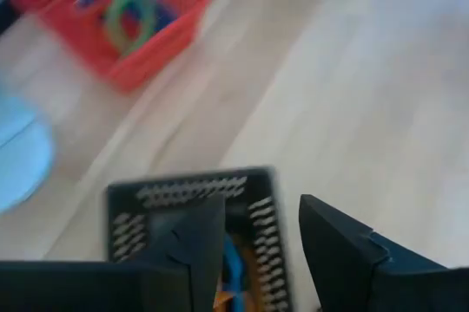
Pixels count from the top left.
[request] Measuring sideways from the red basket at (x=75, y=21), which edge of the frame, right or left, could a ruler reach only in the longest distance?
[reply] right
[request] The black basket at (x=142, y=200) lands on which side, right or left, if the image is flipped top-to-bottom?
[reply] left
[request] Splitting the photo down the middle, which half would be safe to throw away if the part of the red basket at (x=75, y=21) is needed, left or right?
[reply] right
